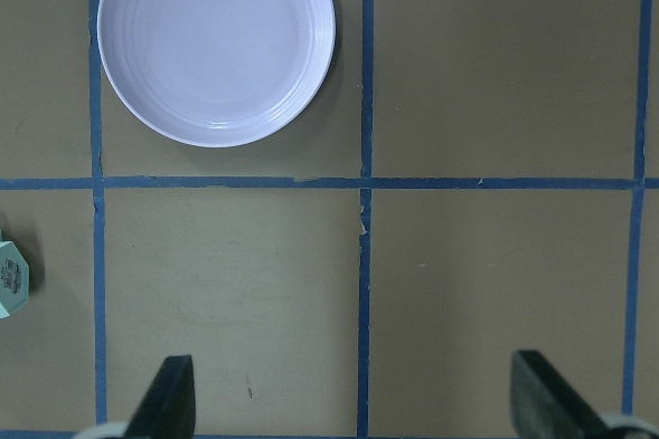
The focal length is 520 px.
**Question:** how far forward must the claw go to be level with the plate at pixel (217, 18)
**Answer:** Approximately 31.9 centimetres.

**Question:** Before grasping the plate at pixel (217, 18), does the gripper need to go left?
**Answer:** Yep

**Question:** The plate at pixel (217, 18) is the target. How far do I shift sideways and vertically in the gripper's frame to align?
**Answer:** 9.5 centimetres to the left / 16.6 centimetres up.

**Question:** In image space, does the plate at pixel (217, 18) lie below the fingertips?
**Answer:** Nope.

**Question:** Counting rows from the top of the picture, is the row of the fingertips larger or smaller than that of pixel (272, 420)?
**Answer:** Smaller.

